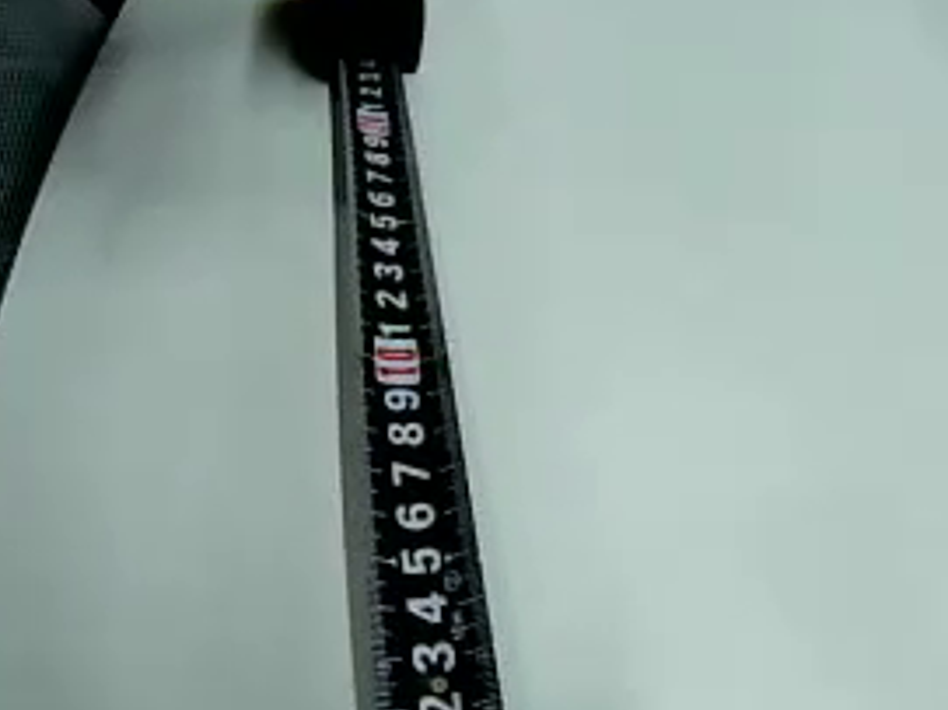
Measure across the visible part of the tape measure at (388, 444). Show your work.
Real size: about 2.5 cm
Edges: (347, 451), (458, 434)
Apparent size = sqrt((458 - 347)^2 + (451 - 434)^2) = 112 px
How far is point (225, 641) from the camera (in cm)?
14.7
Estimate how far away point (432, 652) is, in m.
0.133
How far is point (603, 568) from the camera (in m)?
0.155
